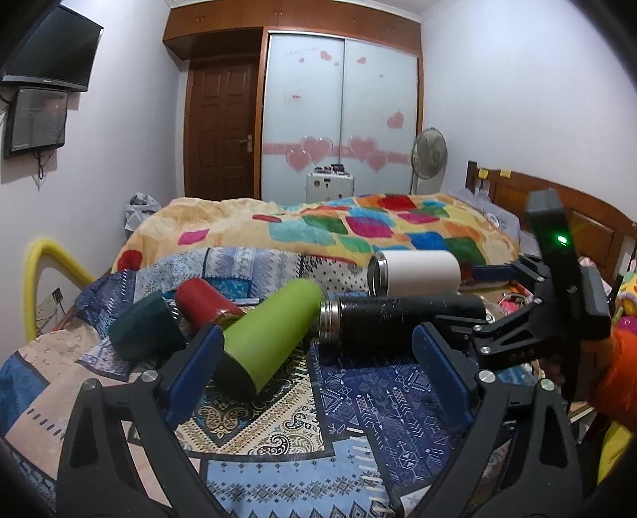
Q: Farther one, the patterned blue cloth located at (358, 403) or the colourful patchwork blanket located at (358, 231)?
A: The colourful patchwork blanket
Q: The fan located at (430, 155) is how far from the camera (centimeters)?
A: About 166.6 centimeters
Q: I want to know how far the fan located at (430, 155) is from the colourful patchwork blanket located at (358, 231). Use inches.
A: About 52.6 inches
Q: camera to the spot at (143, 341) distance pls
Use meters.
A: About 0.208 meters
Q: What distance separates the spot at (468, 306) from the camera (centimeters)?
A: About 25.3 centimeters
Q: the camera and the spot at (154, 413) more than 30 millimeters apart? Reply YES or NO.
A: YES
